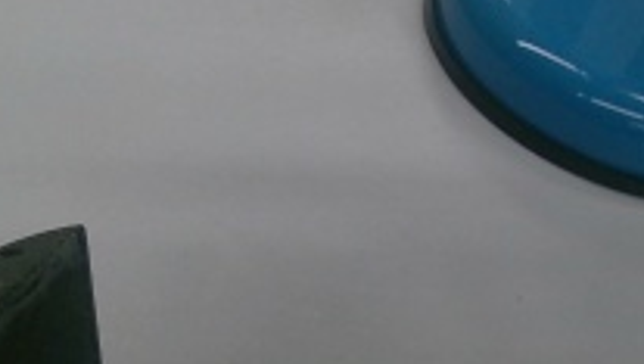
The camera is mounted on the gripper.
Input: Camera-to-point 480,154 range? Tell me briefly.
Output: 19.7 cm or so.
Input: So how far away from us is point 94,57 in this picture? Tell me briefly.
Output: Looks like 19.9 cm.
Input: distance point 480,154 and point 88,7
Tell me briefly.
Output: Around 12.7 cm.
Input: camera to point 88,29 distance pls
Tell me briefly.
Output: Close to 20.6 cm.
Input: Guess how far point 490,82 is from the lens. Tell me briefly.
Output: Close to 20.5 cm.
